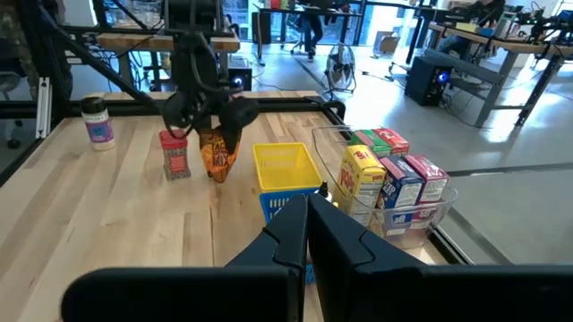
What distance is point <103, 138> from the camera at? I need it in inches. 24.7 in.
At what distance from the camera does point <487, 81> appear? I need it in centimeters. 279.2 cm.
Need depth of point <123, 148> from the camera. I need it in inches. 25.7 in.
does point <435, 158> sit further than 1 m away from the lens Yep.
